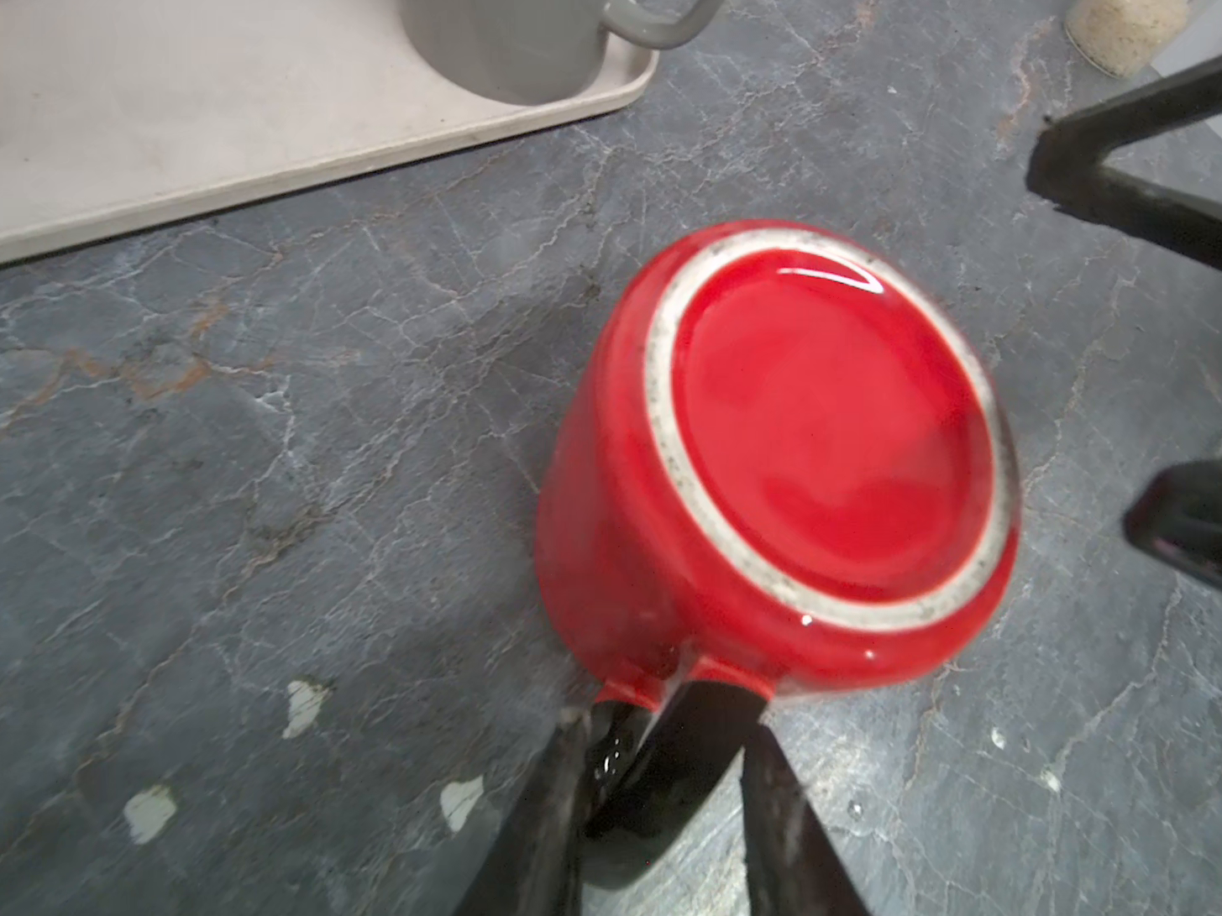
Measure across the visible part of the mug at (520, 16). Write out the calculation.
True size ≈ 10.8 cm
Edges: (401, 16), (713, 16)
Apparent size = 713 − 401 = 312 px
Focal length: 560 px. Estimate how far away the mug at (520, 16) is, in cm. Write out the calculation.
Depth = focal length × true size / apparent size = 560 × 10.8 / 312 = 19.4 cm
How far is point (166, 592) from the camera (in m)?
0.128
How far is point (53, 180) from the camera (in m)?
0.151
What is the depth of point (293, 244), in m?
0.168
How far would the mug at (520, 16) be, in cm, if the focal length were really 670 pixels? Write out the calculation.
Depth = focal length × true size / apparent size = 670 × 10.8 / 312 = 23.2 cm
